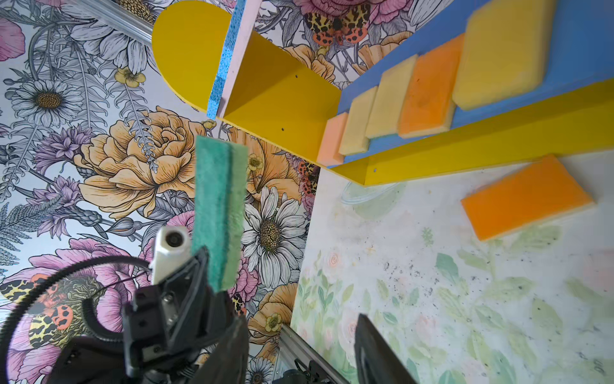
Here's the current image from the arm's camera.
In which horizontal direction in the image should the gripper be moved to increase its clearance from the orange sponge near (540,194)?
Left.

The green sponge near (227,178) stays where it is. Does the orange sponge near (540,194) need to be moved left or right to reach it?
Left.

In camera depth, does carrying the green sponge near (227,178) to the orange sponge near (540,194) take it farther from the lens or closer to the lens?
Farther.

